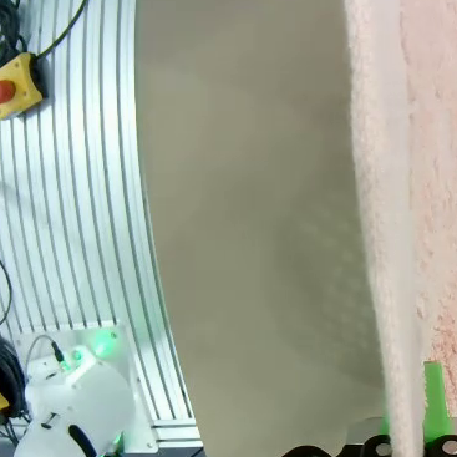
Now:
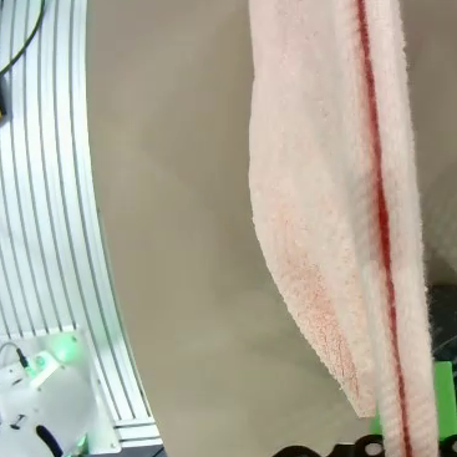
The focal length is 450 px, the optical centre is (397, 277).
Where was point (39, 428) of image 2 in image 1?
[72, 428]
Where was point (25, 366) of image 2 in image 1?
[60, 360]
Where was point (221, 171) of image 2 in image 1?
[282, 166]
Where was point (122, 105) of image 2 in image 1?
[175, 90]
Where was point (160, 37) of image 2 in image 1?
[217, 19]
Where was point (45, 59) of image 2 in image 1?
[91, 40]
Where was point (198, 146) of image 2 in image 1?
[258, 138]
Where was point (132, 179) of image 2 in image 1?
[184, 172]
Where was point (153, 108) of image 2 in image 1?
[209, 96]
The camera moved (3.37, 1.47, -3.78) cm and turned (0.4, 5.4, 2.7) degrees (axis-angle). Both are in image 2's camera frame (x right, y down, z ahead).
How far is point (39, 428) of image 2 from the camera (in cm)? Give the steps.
Match in image 1: (72, 428)
Lens distortion: too large to triangulate
Depth ≈ 45.9 cm
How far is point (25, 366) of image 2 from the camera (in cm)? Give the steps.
Match in image 1: (60, 360)
Lens distortion: too large to triangulate
Depth ≈ 54.5 cm
